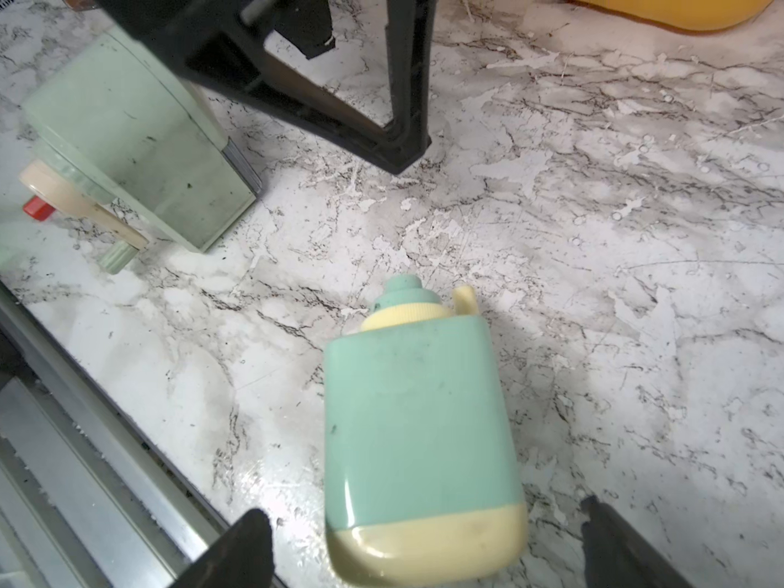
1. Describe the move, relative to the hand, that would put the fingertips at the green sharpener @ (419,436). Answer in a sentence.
The displacement from the fingertips to the green sharpener @ (419,436) in the end-effector frame is 3 mm to the left, 16 mm up and 15 mm forward.
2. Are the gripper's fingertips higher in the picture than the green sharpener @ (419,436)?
No.
